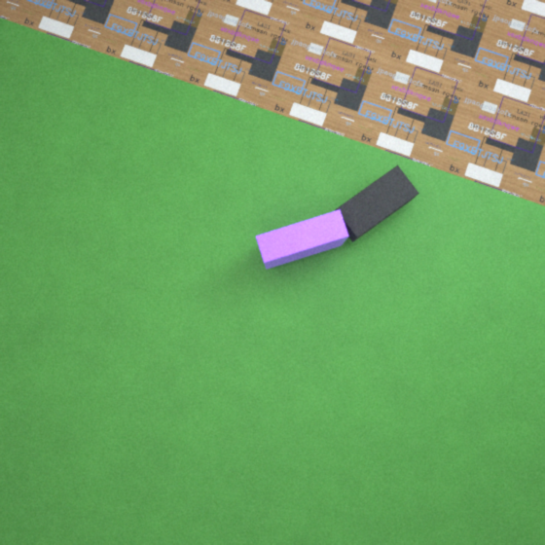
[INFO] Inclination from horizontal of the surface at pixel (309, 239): 0°
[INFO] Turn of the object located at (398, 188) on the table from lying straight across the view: 36°
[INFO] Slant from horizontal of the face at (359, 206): 0°
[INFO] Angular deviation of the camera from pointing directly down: 5°
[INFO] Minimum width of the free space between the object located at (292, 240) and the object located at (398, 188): 0.005 meters
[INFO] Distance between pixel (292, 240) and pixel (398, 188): 0.175 meters
